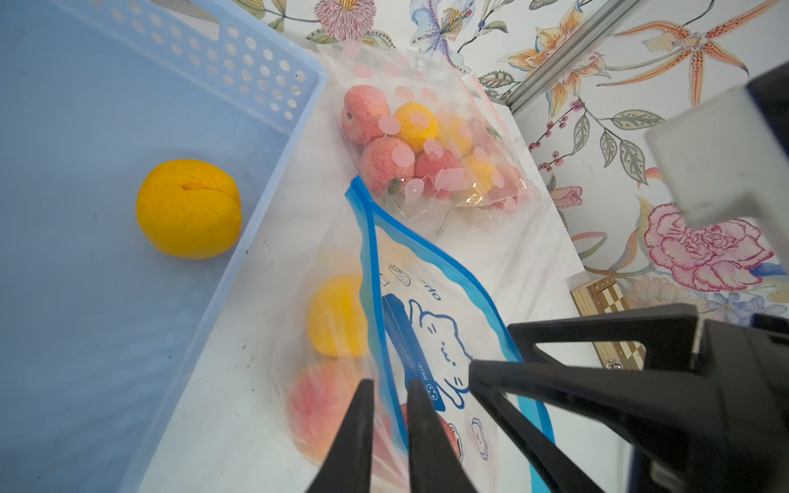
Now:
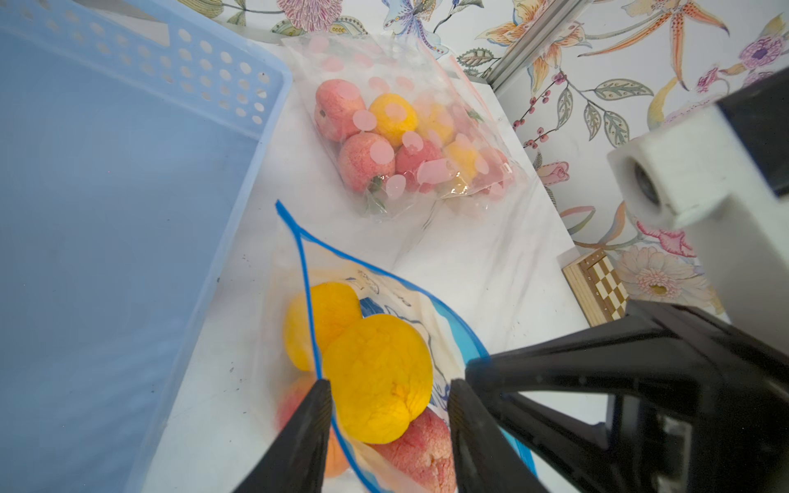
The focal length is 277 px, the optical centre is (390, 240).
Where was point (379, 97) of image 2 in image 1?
[404, 104]
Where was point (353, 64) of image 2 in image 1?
[382, 73]
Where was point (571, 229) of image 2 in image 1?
[582, 254]
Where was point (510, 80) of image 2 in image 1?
[528, 104]
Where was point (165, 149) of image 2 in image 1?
[202, 134]
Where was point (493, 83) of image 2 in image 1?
[512, 105]
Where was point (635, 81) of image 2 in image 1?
[652, 113]
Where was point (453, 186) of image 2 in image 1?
[468, 196]
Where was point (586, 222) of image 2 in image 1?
[597, 248]
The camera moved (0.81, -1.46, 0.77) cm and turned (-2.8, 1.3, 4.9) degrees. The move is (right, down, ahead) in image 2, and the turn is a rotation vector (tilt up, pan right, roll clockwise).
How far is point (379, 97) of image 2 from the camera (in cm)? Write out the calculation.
In image 1: (404, 104)
Lens distortion: small, but non-square pixels can throw off triangulation
Depth by eye: about 30.7 cm
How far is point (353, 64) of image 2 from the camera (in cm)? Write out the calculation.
In image 1: (382, 73)
Lens distortion: small, but non-square pixels can throw off triangulation
Depth by eye: about 31.7 cm
